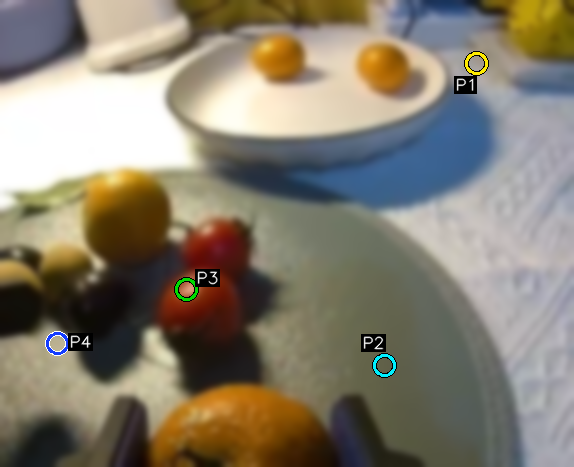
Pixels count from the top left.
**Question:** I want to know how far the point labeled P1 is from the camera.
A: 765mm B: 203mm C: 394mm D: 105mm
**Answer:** C

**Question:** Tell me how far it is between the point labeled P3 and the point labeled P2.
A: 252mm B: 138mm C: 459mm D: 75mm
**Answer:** D

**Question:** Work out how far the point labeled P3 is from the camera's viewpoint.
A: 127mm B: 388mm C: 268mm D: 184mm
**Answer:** D

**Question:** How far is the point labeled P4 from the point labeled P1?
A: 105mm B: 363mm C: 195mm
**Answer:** B

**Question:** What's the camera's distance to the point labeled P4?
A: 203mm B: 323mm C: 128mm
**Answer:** A

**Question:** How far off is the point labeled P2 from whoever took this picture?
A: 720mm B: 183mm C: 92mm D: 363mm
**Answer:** B

